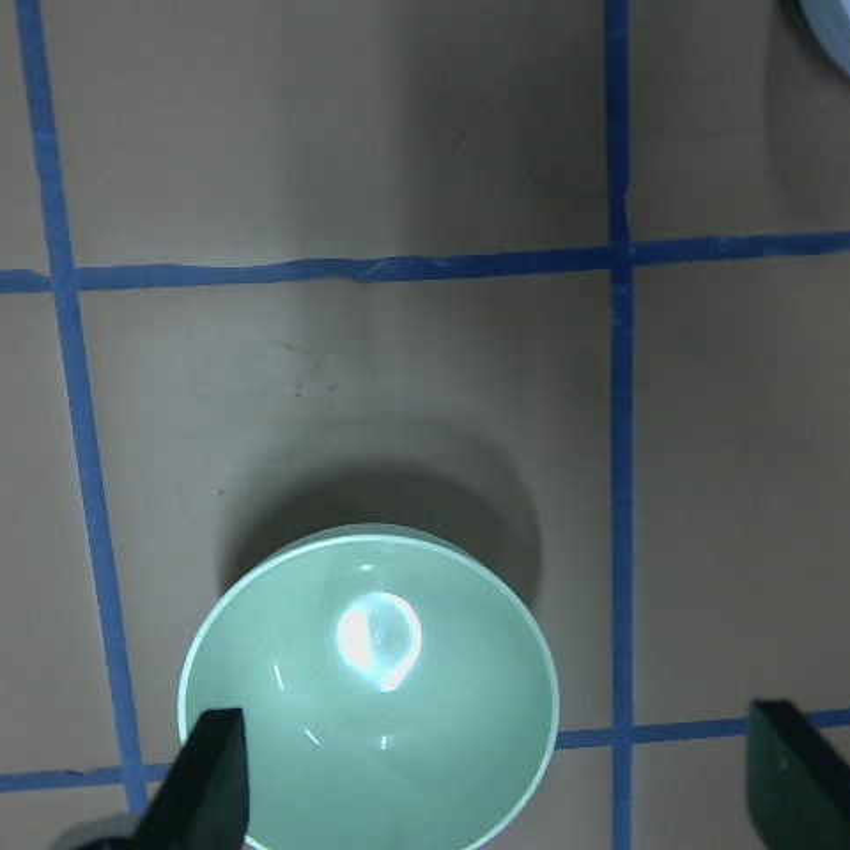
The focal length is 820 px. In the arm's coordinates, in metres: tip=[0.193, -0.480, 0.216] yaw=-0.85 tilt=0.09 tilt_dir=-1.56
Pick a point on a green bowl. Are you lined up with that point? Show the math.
Green bowl: at (390, 673)
Spot straight below the gripper: (426, 473)
Offset right in the image ~ -0.019 m
Offset up in the image ~ -0.095 m
Image right, in the arm's axes = (cos(yaw), sin(yaw)) = (cos(-0.85), sin(-0.85)) = (0.660, -0.751)
Image up, in the arm's axes = (-sin(yaw), cos(yaw)) = (0.751, 0.660)
Move = offset right * image right + offset up * image up = -0.019 * (0.660, -0.751) + (-0.095) * (0.751, 0.660) = (-0.084, -0.048) m
Goal = tip + move = (0.193, -0.480) + (-0.084, -0.048) = (0.109, -0.528) m
Distance to move = sqrt((-0.084)**2 + (-0.048)**2) = 0.097 m
Lined up (within 0.02 m)? 0.097 >= 0.02, so no
